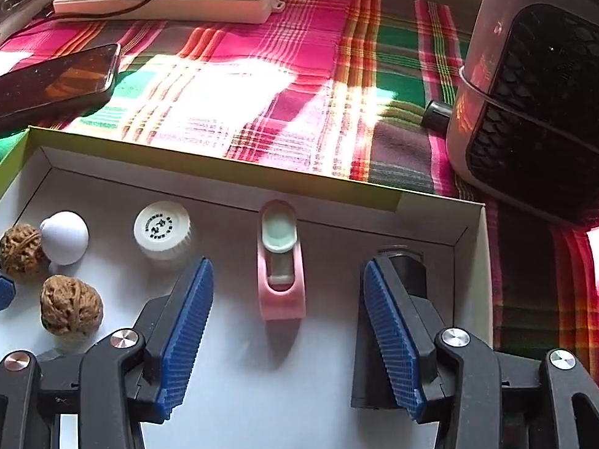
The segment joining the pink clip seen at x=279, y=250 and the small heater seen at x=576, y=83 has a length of 0.143 m.
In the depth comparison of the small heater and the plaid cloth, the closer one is the small heater.
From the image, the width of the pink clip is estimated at 0.017 m.
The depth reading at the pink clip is 0.147 m.
